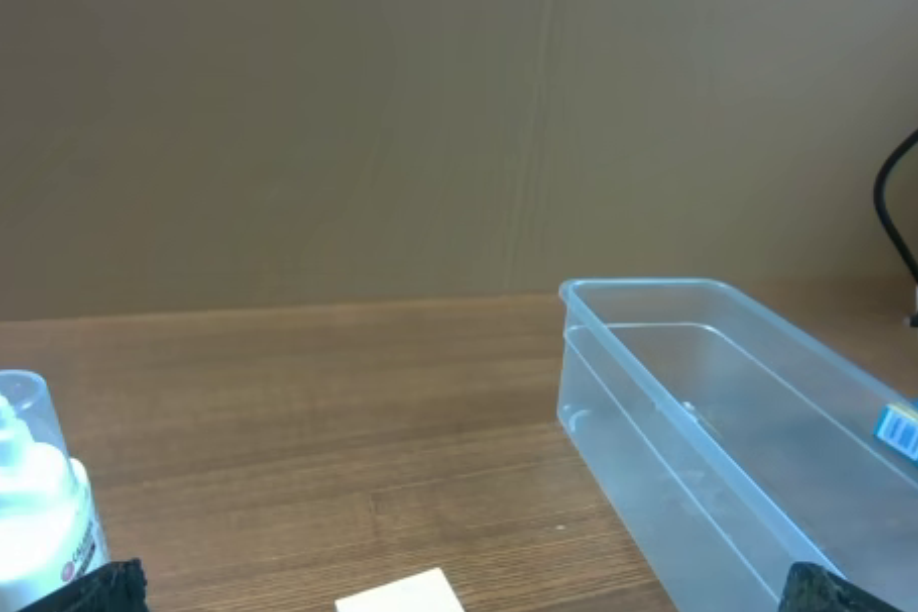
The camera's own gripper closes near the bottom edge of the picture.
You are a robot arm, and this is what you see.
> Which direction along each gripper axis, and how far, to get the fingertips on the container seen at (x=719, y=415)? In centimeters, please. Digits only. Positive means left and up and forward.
[-18.3, -17.1, 34.0]
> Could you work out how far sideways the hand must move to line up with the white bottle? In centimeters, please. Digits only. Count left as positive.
13.8
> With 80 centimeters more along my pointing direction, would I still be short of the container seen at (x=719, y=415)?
no
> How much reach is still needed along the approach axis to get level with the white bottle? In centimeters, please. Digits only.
9.0
